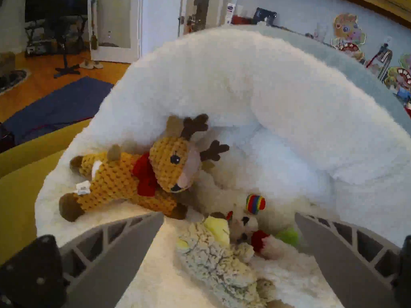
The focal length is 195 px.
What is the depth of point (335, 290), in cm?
7.4
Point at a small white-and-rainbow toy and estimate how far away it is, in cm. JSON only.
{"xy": [254, 203], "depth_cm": 30.8}
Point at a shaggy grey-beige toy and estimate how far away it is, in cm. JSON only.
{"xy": [220, 268], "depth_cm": 18.0}
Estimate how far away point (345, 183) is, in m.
0.19
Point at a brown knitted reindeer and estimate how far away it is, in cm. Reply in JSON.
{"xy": [133, 181], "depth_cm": 22.3}
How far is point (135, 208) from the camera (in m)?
0.23
